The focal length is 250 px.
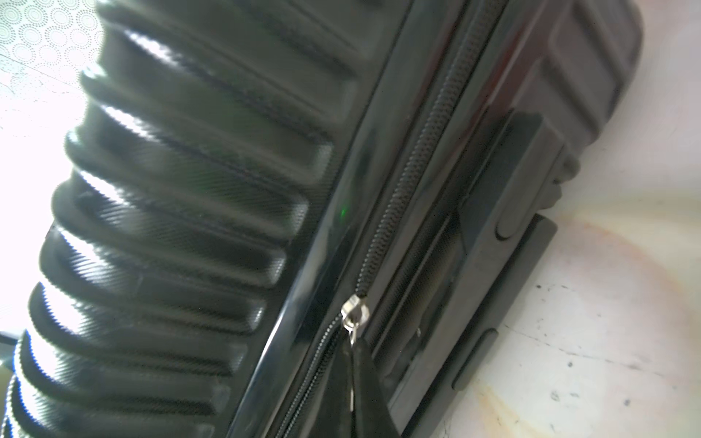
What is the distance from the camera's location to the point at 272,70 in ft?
0.23

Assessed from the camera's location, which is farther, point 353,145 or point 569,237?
point 569,237

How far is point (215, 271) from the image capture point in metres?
0.09

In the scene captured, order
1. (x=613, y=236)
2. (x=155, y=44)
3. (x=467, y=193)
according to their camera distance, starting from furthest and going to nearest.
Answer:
(x=613, y=236)
(x=467, y=193)
(x=155, y=44)

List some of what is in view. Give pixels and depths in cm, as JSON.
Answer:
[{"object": "black zipper track", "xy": [416, 158], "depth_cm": 8.3}]

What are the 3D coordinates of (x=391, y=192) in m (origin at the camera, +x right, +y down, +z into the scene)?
(0.016, -0.007, 0.086)

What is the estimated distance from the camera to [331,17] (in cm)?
7.0

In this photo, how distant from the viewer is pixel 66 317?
0.08 meters

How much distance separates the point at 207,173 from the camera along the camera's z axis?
0.252 ft

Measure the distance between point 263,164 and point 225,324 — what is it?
60 mm

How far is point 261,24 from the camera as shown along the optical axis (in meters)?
0.07

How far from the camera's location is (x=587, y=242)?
0.419ft

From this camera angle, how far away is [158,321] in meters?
0.09

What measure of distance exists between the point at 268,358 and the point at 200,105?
0.297 feet

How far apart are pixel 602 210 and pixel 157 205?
19.7cm

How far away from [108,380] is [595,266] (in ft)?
0.71

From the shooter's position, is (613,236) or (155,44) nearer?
(155,44)

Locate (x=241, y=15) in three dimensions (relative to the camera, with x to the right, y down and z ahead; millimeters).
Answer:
(-28, -50, 65)
